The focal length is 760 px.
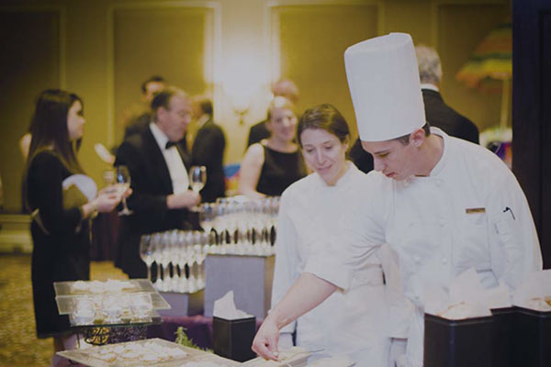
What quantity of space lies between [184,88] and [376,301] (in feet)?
21.9

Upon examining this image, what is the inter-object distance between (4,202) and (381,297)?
7.27 metres

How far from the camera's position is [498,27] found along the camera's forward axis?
797cm

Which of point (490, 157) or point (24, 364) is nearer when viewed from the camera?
point (490, 157)

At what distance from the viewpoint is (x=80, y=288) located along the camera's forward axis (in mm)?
2477

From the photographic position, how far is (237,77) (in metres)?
8.84

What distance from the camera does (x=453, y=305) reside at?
125cm

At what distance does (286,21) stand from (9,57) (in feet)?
10.9

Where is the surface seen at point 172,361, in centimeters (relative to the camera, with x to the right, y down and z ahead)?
(-25, 43, 181)

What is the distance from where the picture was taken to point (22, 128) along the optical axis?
9008 mm

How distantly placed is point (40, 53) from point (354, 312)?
24.1ft

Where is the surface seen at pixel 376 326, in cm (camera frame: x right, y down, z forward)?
(34, 48, 254)

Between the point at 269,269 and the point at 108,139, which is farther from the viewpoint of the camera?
the point at 108,139

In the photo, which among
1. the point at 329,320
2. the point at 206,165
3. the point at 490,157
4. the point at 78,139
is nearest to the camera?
the point at 490,157

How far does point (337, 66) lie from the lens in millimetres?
8898

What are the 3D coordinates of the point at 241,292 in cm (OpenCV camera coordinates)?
(-14, 45, 310)

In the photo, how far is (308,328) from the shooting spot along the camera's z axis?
8.41 feet

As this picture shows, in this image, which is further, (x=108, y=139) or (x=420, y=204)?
(x=108, y=139)

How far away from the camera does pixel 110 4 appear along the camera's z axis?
8.86 meters

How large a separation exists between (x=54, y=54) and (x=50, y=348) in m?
5.11

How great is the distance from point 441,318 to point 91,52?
27.1ft

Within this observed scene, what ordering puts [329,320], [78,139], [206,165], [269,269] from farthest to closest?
1. [206,165]
2. [78,139]
3. [269,269]
4. [329,320]

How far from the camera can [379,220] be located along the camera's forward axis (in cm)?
200
